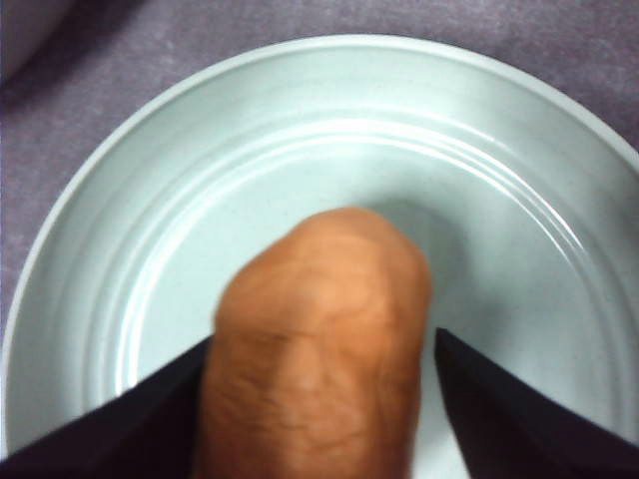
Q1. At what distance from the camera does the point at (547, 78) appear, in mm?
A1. 141 mm.

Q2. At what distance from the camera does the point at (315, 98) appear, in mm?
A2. 141 mm.

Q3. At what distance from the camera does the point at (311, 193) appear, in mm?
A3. 147 mm.

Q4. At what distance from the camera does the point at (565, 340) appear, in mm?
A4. 128 mm.

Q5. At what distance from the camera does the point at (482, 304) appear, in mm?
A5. 134 mm.

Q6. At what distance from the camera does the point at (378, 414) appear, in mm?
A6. 90 mm.

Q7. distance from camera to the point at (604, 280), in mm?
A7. 125 mm.

